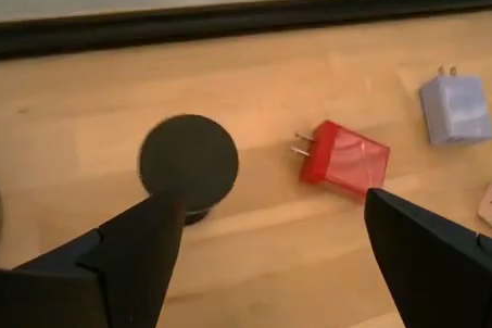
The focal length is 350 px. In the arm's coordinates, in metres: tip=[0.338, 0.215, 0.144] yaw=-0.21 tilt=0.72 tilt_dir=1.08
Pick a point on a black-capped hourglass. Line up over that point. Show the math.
Black-capped hourglass: pixel (189, 159)
Spot straight below the gripper: (206, 236)
Error right in the picture ≈ -0.022 m
Error up in the picture ≈ 0.027 m
Picture right, in the arm's axes = (cos(yaw), sin(yaw)) = (cos(-0.21), sin(-0.21)) = (0.978, -0.208)
Picture up, in the arm's axes = (-sin(yaw), cos(yaw)) = (0.208, 0.978)
Move = error right × picture right + error up × picture up = -0.022 × (0.978, -0.208) + 0.027 × (0.208, 0.978) = (-0.016, 0.031) m
Target = tip + move = (0.338, 0.215) + (-0.016, 0.031) = (0.322, 0.246) m
Distance to move = √((-0.016)² + 0.031²) = 0.035 m
Lined up before moving (within 0.02 m)? 0.035 ≥ 0.02, so no
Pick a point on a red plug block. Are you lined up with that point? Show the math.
Red plug block: pixel (347, 156)
Spot straight below the gripper: (206, 236)
Error right in the picture ≈ 0.097 m
Error up in the picture ≈ 0.055 m
Picture right, in the arm's axes = (cos(yaw), sin(yaw)) = (cos(-0.21), sin(-0.21)) = (0.978, -0.208)
Picture up, in the arm's axes = (-sin(yaw), cos(yaw)) = (0.208, 0.978)
Move = error right × picture right + error up × picture up = 0.097 × (0.978, -0.208) + 0.055 × (0.208, 0.978) = (0.106, 0.034) m
Target = tip + move = (0.338, 0.215) + (0.106, 0.034) = (0.444, 0.249) m
Distance to move = √(0.106² + 0.034²) = 0.111 m
Lined up (within 0.02 m)? 0.111 ≥ 0.02, so no
